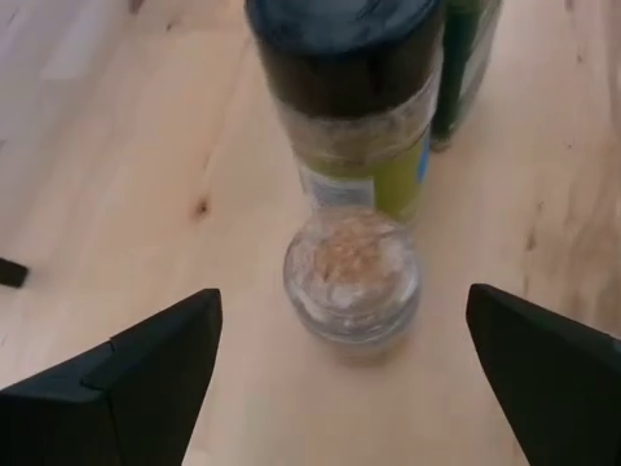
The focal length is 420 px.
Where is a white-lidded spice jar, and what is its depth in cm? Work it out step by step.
Location: (352, 267)
Opposite edges: (351, 207), (351, 346)
Size in pixels = 346 - 207 = 139 px
Actual size ≈ 3.8 cm
Distance = focal length * actual size / size in pixels = 420 * 3.8 / 139 = 11.5 cm
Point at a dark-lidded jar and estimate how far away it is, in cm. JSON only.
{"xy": [349, 51], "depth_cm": 8.3}
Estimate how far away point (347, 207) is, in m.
0.118
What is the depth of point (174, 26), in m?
0.256
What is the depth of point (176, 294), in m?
0.181
